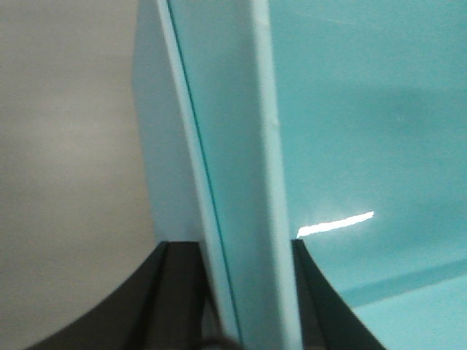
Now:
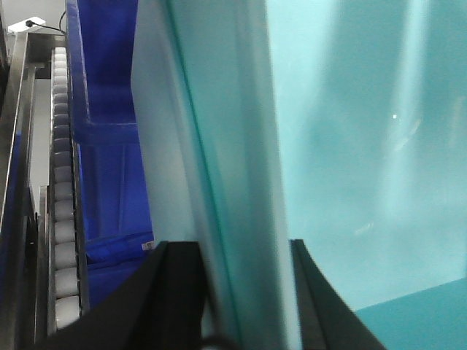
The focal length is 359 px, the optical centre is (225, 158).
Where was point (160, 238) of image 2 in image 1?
[161, 236]
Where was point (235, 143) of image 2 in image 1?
[239, 142]
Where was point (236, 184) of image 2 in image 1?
[239, 183]
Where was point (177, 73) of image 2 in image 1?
[179, 70]
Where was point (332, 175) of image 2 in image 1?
[334, 174]
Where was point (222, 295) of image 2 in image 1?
moved
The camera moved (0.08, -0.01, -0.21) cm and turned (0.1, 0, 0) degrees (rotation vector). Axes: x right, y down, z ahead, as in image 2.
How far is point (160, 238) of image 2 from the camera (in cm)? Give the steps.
In image 1: (161, 236)
Lens distortion: small
Without the rotation = (161, 236) rotated by (-0.1, 0, 0) degrees = (161, 237)
Disparity in x = 161 - 160 = 1 px, too small to triangulate
Depth ≈ 18.1 cm
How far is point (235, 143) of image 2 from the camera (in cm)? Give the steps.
In image 1: (239, 142)
Lens distortion: small
Without the rotation = (239, 142) rotated by (-0.1, 0, 0) degrees = (239, 143)
Disparity in x = 239 - 235 = 4 px, too small to triangulate
Depth ≈ 8.6 cm
